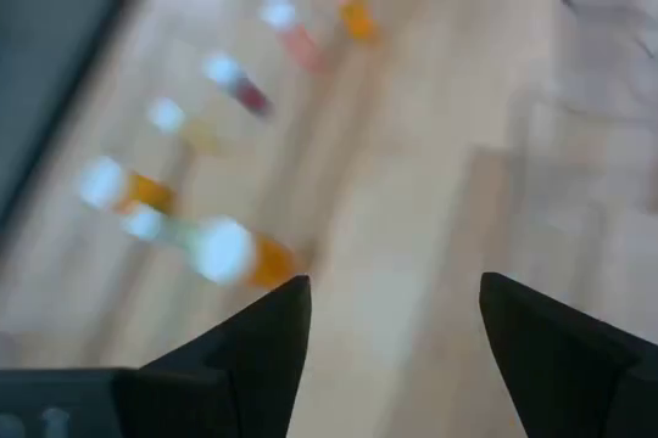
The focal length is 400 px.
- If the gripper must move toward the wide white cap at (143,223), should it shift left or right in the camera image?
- left
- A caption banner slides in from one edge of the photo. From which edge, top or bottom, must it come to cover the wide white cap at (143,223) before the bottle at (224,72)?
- bottom
